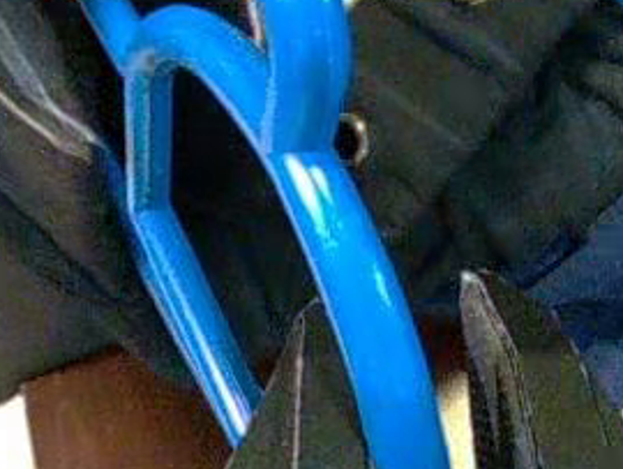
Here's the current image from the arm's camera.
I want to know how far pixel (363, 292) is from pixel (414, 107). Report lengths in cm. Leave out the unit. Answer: 11.7
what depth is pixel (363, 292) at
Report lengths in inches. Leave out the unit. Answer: 3.0
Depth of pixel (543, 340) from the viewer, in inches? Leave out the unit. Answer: 3.5
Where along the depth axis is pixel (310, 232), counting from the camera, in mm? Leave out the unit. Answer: 80
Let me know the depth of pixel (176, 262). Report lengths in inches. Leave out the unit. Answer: 6.3
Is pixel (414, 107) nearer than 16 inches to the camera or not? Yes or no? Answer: yes
